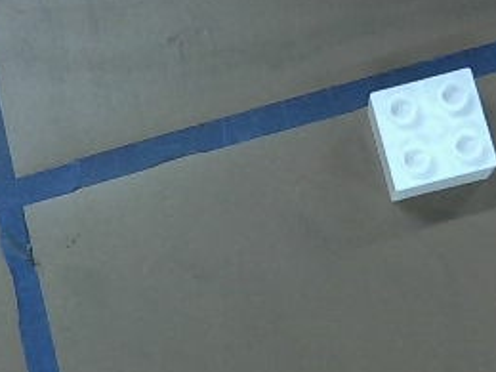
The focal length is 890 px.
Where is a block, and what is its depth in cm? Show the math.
Pixel: (430, 123)
Edge pixels: (377, 149), (484, 120)
Size in the image = sqrt((484 - 377)**2 + (149 - 120)**2) = 111 px
True size ~ 3.3 cm
Depth = focal length * true size / size in the image = 890 * 3.3 / 111 = 26.5 cm
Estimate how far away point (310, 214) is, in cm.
28.8
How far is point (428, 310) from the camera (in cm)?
28.0
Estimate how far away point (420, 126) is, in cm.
26.9
